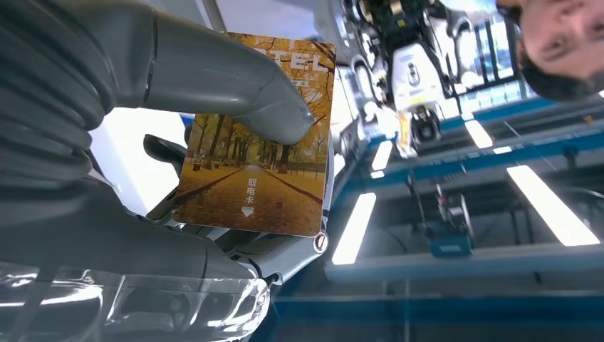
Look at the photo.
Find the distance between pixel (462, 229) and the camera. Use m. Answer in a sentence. Judging by eye, pixel (462, 229) is 1.98 m from the camera.
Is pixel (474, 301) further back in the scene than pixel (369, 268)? No
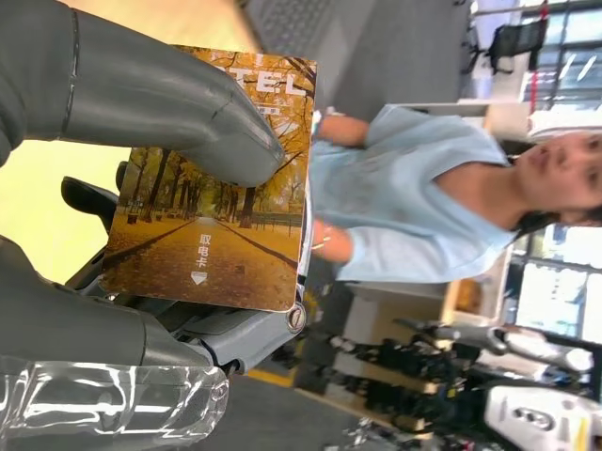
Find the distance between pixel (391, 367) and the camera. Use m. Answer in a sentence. Judging by eye, pixel (391, 367) is 2.05 m from the camera.
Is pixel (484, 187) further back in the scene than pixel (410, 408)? No
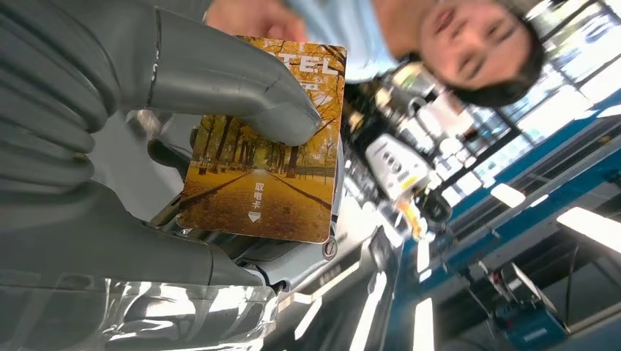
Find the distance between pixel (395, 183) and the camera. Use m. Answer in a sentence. Judging by eye, pixel (395, 183) is 1.76 m from the camera.
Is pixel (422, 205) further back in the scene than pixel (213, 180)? Yes
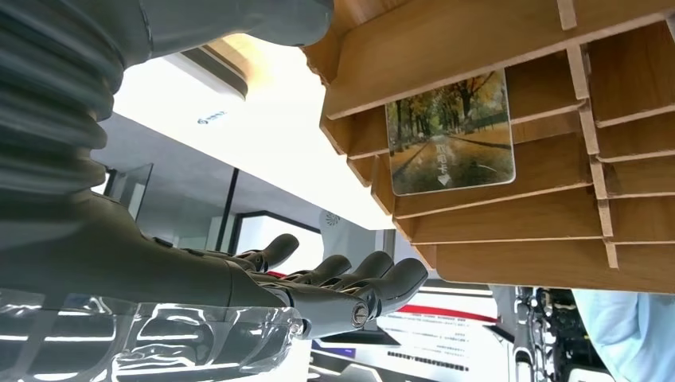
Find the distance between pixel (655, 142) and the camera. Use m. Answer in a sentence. Judging by eye, pixel (655, 142) is 0.11 m from the camera.
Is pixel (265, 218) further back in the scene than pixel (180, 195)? Yes
